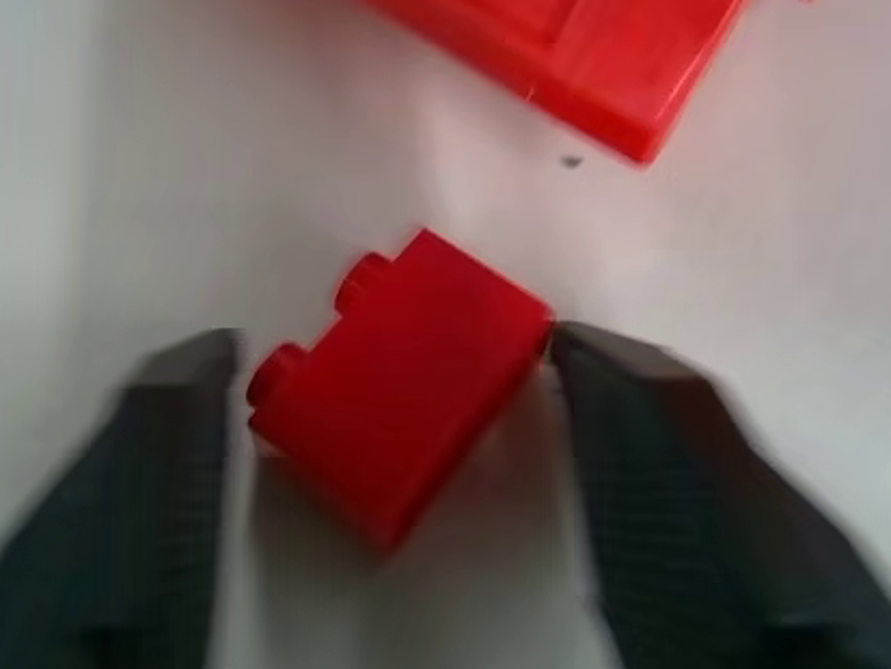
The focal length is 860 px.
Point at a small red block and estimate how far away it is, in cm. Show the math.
Location: (400, 376)
Opposite edges: (304, 487), (479, 262)
Size in pixels = sqrt((479 - 304)^2 + (487 - 262)^2) = 285 px
Physical size: about 3.5 cm
Distance from the camera = focal length * physical size / size in pixels = 860 * 3.5 / 285 = 10.6 cm
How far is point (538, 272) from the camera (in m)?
0.115
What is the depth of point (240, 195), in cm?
12.9
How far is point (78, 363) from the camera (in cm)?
12.0
